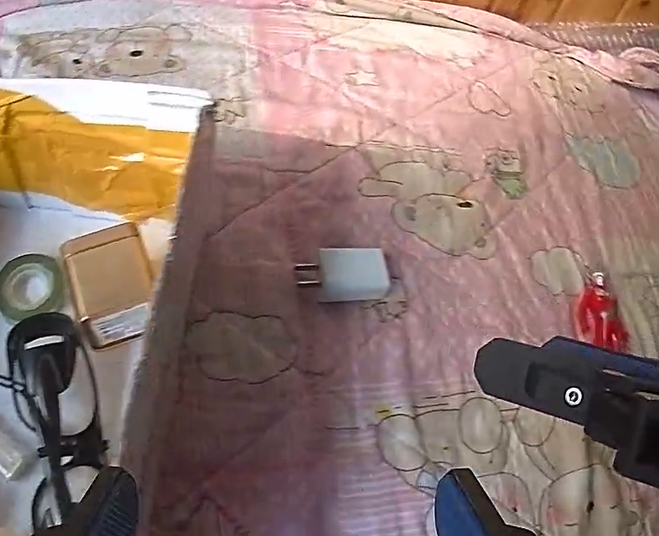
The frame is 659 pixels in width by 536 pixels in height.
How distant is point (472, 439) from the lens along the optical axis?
311mm

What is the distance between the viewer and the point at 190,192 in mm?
232

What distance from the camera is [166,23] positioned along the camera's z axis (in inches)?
18.01

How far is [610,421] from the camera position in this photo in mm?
124

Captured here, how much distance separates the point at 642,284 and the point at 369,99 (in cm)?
29.2

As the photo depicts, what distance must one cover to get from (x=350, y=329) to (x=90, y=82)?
0.210m

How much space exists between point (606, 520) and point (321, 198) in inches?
11.98

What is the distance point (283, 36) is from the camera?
0.480m

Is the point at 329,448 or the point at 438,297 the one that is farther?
the point at 438,297

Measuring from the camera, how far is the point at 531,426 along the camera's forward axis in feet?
1.064

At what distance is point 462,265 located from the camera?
1.245 feet

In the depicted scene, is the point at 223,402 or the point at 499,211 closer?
the point at 223,402

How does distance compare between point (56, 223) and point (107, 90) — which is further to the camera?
point (56, 223)

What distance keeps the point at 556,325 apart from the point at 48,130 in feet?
1.191

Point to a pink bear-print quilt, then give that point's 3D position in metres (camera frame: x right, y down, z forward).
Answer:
(374,139), at (0.037, -0.106, 0.428)

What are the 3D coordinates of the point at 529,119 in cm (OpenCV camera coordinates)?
(20.2, -15.4, 50.0)

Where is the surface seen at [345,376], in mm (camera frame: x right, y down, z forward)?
(10, 65, 314)

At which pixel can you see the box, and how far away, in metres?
(161, 303), 0.194 metres

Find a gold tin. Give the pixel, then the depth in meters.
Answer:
(107, 286), 0.264 meters

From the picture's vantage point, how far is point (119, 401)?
275mm

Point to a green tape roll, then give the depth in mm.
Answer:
[31,286], 297 mm
